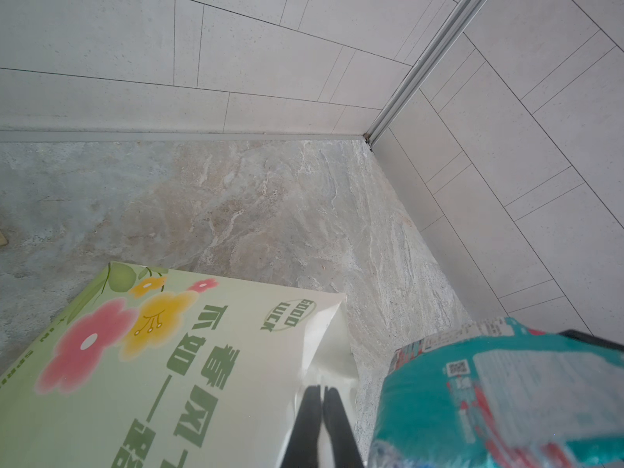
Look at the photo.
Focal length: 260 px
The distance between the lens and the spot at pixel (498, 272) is 25in.
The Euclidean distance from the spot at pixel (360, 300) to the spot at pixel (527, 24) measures 25in.
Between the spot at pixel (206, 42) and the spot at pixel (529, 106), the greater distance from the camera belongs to the spot at pixel (529, 106).
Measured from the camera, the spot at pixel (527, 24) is 21in away.
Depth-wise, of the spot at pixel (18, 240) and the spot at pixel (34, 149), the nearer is the spot at pixel (18, 240).
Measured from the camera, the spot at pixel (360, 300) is 20in away.
